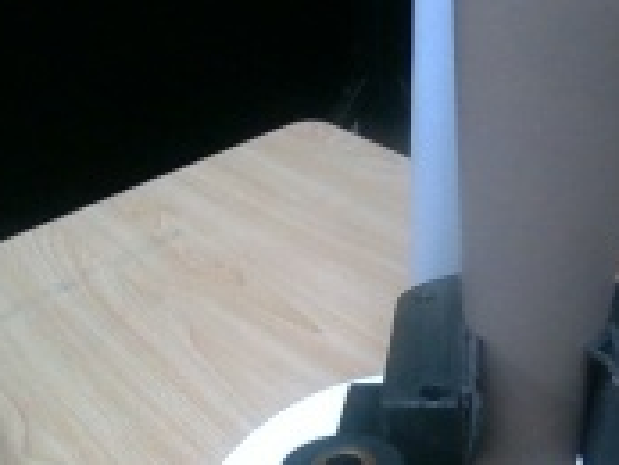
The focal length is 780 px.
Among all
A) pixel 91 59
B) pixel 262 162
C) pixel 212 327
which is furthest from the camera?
pixel 91 59

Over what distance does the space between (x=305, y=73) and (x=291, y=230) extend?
4.112ft

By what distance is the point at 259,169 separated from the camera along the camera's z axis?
2.112ft

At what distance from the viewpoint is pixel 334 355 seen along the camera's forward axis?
0.445 metres

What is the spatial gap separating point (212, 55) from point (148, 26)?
0.145 meters

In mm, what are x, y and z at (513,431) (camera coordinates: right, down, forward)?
(24, 23, 88)

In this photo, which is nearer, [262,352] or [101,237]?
[262,352]

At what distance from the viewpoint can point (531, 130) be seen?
7.1 centimetres

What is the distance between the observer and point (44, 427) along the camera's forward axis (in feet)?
1.374

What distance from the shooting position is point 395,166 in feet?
2.080

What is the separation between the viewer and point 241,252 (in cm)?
54.5

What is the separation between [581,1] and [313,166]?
580 mm

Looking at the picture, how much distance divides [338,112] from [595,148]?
1581 millimetres

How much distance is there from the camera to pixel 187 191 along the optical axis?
621 mm

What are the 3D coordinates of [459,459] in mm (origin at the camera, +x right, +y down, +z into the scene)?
(15, 22, 74)

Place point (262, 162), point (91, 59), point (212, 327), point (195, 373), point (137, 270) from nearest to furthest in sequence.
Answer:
point (195, 373) < point (212, 327) < point (137, 270) < point (262, 162) < point (91, 59)

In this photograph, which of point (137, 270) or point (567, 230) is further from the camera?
point (137, 270)

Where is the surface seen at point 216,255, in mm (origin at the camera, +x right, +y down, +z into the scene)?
(-60, 17, 545)

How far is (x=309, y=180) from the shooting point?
2.045ft

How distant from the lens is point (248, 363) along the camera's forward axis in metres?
0.447

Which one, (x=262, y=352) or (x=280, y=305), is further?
(x=280, y=305)

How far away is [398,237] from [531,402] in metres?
0.461

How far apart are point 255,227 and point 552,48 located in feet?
1.666
